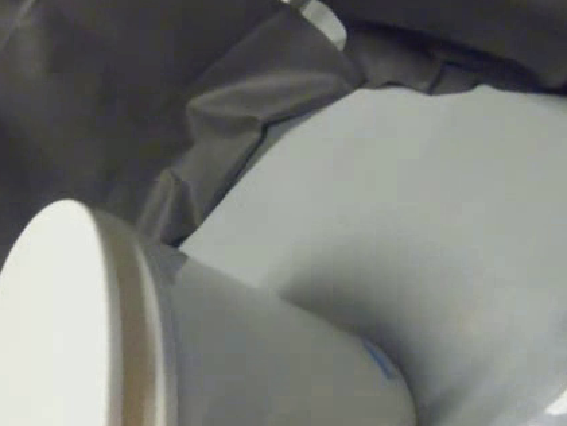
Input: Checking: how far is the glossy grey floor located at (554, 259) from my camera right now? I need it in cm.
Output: 40.7 centimetres
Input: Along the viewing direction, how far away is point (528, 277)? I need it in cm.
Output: 42.0 centimetres
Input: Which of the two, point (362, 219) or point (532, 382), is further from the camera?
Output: point (362, 219)
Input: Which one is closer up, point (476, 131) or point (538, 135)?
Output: point (538, 135)
